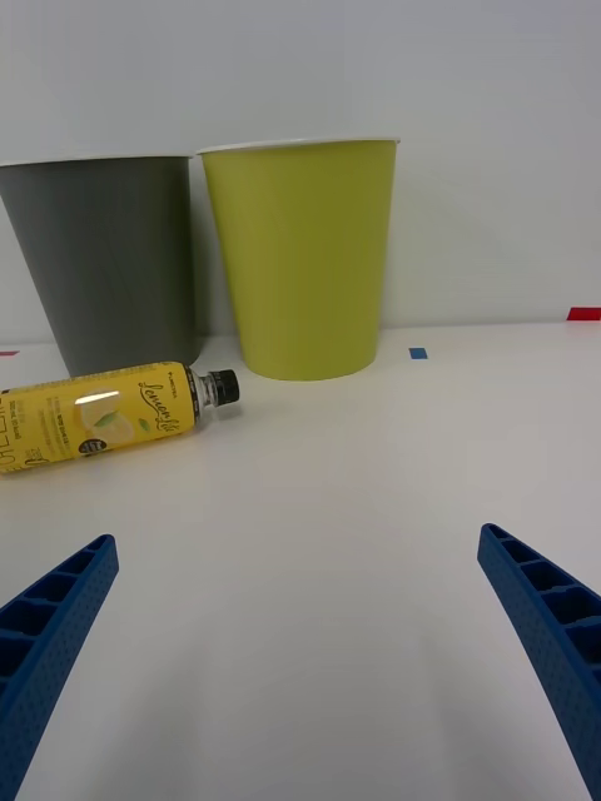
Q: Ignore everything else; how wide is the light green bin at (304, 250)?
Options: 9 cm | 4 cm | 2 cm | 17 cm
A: 17 cm
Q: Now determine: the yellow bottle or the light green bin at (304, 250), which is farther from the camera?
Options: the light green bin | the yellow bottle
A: the light green bin
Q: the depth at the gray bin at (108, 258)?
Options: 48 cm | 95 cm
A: 48 cm
